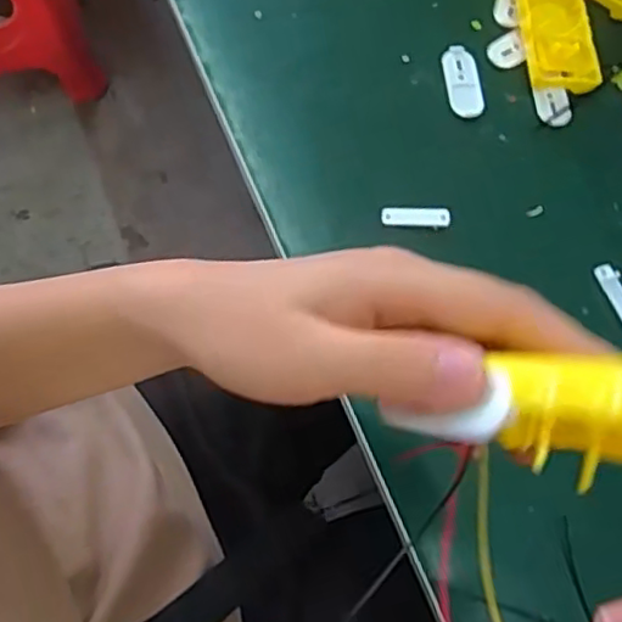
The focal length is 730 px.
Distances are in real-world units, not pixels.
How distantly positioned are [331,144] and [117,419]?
0.683 feet

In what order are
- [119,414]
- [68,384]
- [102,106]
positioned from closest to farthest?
[68,384], [119,414], [102,106]

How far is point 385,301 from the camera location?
22.1 cm

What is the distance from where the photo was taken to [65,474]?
0.403 m

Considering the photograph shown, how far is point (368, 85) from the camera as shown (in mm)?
449

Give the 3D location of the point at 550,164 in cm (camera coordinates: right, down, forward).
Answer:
(14.3, -8.8, 43.5)

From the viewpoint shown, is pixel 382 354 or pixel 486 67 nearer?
pixel 382 354

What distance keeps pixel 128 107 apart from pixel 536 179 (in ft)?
3.344

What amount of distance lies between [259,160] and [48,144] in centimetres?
100.2

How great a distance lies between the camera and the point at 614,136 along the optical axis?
440mm

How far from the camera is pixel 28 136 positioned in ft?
4.254

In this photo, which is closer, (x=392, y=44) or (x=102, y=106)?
(x=392, y=44)

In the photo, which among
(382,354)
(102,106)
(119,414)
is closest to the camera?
(382,354)

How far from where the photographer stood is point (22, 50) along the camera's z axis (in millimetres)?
1127

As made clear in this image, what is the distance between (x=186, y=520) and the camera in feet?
1.360

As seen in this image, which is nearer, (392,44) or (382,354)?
(382,354)

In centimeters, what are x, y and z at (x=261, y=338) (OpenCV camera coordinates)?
(-1.6, 0.8, 22.6)

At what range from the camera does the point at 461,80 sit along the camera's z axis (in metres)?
0.449

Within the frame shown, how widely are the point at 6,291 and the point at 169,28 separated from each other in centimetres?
119.1

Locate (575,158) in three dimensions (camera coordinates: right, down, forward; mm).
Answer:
(157, -91, 435)

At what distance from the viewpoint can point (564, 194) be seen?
0.432 m

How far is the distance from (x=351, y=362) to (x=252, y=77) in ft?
0.944
